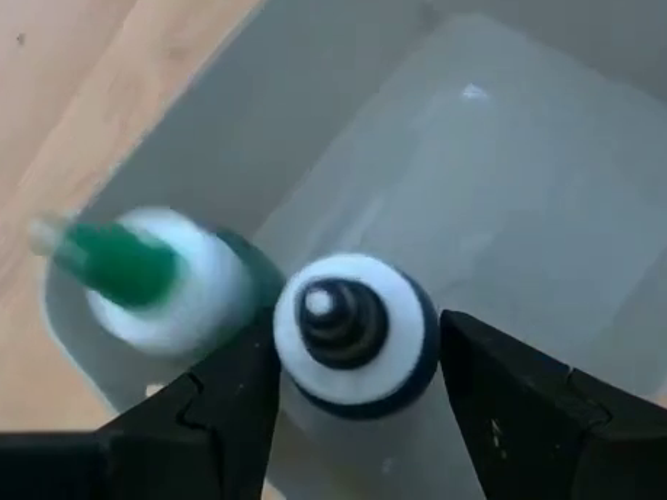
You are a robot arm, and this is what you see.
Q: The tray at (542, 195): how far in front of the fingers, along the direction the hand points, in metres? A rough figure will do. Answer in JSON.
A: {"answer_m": 0.07}
